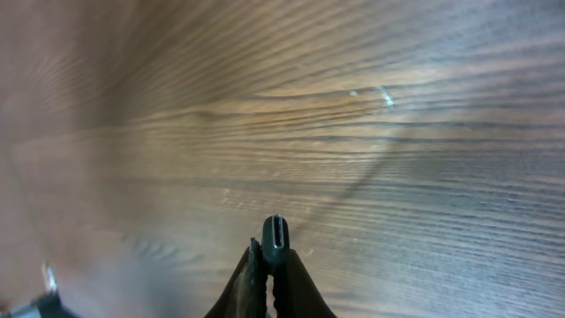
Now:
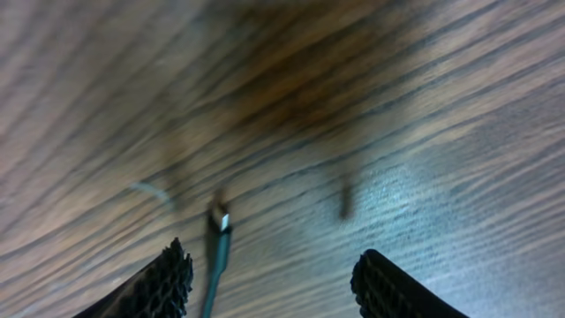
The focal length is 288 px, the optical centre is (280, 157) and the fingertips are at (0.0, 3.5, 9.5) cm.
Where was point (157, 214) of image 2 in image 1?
[377, 111]
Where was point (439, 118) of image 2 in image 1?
out of view
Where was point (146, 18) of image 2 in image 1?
out of view
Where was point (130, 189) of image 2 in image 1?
[373, 88]
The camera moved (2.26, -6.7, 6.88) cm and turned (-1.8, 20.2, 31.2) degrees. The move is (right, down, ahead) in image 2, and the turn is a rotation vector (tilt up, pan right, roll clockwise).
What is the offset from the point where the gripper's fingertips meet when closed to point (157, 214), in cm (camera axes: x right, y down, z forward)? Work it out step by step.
Match in image 1: (377, 111)
Lens distortion: small
Without the rotation = (377, 111) rotated by (1.8, -20.2, -31.2) degrees = (238, 88)
Disparity in y = 88 - 214 = -126 px
Pixels from centre = 88 - 157 = -69 px
Depth = (focal length * move down - pixels from centre * move ahead) / disparity = (288 * (-6.7) - (-69) * 6.88) / (-126) = (-1929.6 - (-474.72)) / (-126) = -1454.88 / (-126) = 11.5 cm
Right of the camera = (x - centre x) * depth / focal length = (157 - 280) * 11.5 / 288 = -4.9 cm
Down from the camera = (y - centre y) * depth / focal length = (214 - 157) * 11.5 / 288 = 2.3 cm
From the fingertips = (right, down, depth) - fingertips = (-4.9, 2.3, 11.5) - (0.0, 3.5, 9.5) = (-4.9, -1.2, 2.0) cm
Between the fingers? no
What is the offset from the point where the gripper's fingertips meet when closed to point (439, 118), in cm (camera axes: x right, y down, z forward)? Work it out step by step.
Match in image 1: out of view, so can't triangulate
Depth by eye ≈ 9.2 cm
Right of the camera = (x - centre x) * depth / focal length = (439 - 280) * 9.2 / 288 = 5.1 cm
Down from the camera = (y - centre y) * depth / focal length = (118 - 157) * 9.2 / 288 = -1.2 cm
From the fingertips = (right, down, depth) - fingertips = (5.1, -1.2, 9.2) - (0.0, 3.5, 9.5) = (5.1, -4.7, -0.3) cm
Between the fingers? no
